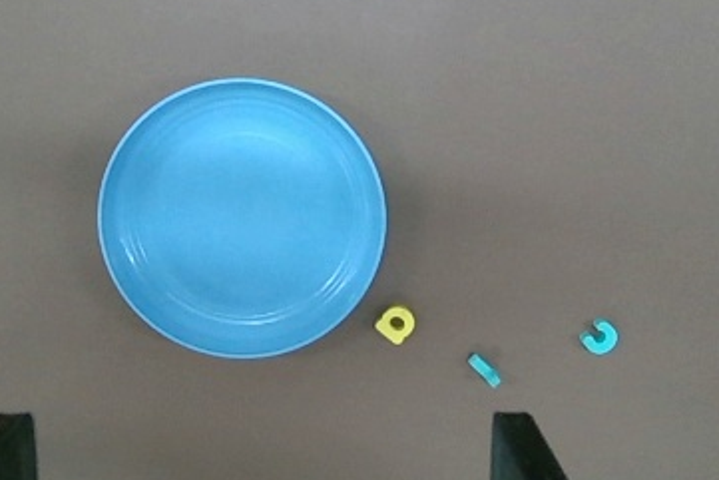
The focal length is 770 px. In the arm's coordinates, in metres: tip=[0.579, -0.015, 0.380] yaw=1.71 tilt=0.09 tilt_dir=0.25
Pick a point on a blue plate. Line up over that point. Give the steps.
Blue plate: at (239, 208)
Where the gripper would land: (294, 132)
Offset right in the image ≈ -0.040 m
Offset up in the image ≈ -0.053 m
Image right, in the arm's axes = (cos(yaw), sin(yaw)) = (cos(1.71), sin(1.71)) = (-0.139, 0.990)
Image up, in the arm's axes = (-sin(yaw), cos(yaw)) = (-0.990, -0.139)
Move = offset right × image right + offset up × image up = -0.040 × (-0.139, 0.990) + (-0.053) × (-0.990, -0.139) = (0.058, -0.032) m
Target = tip + move = (0.579, -0.015) + (0.058, -0.032) = (0.637, -0.047) m
Distance to move = √(0.058² + (-0.032)²) = 0.066 m
Lined up to begin with (within 0.02 m)? 0.066 ≥ 0.02, so no
